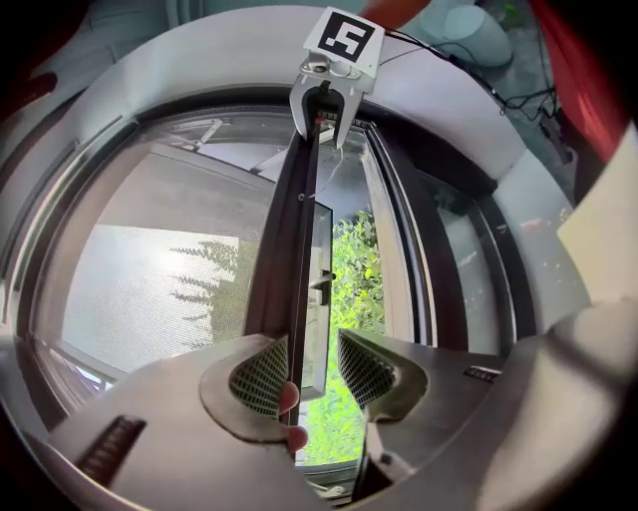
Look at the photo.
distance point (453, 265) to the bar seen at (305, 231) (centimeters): 20
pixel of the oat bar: not in view
